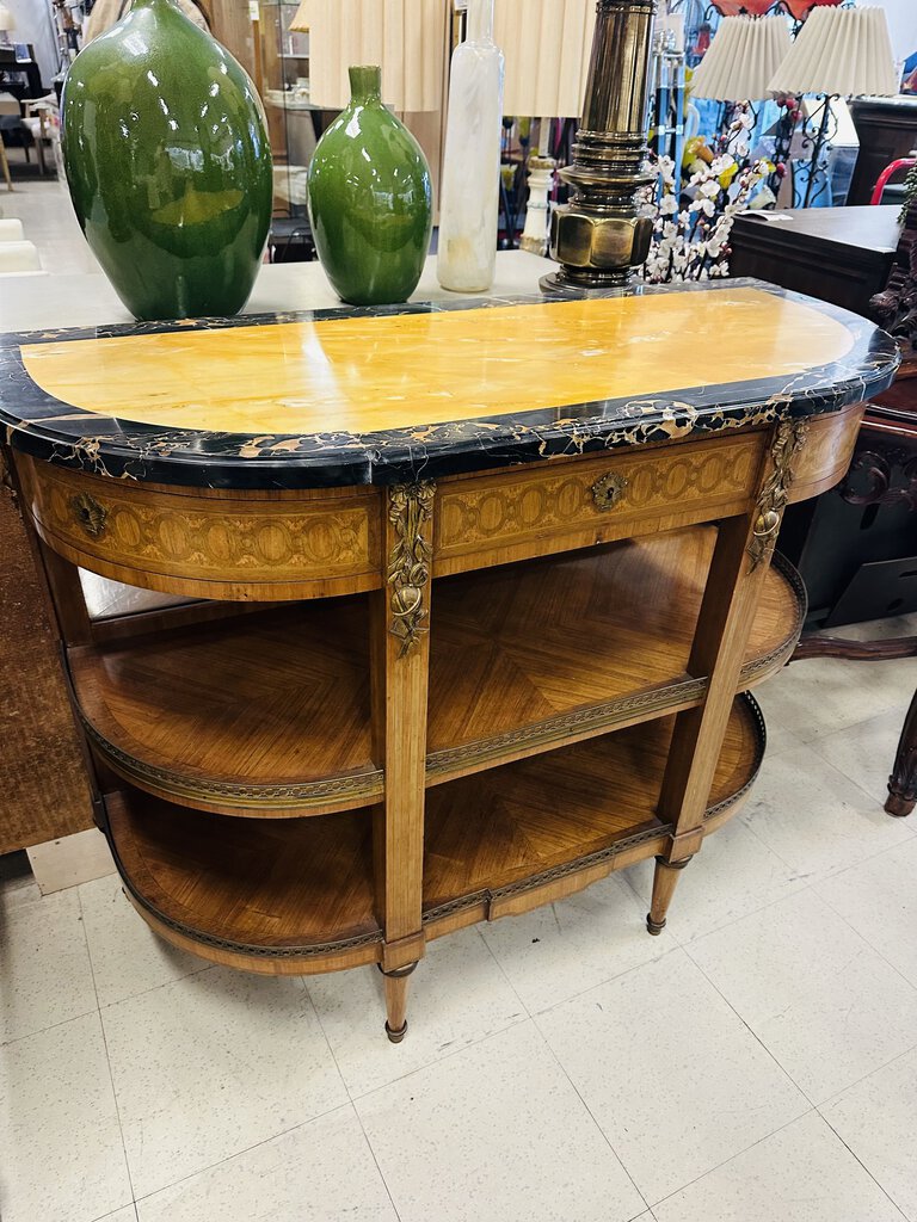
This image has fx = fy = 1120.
Depth difference? the white flower arrangement seen at x=701, y=216 vs. the small green ceramic vase seen at x=370, y=199. Use cm. Just the number.
102
What's the range from the camera to the marquetry drawer front seen at x=208, y=535 in cm? Just the number.
149
what is distance of the point at x=183, y=80 to the camera
Use cm. Just the number.
169
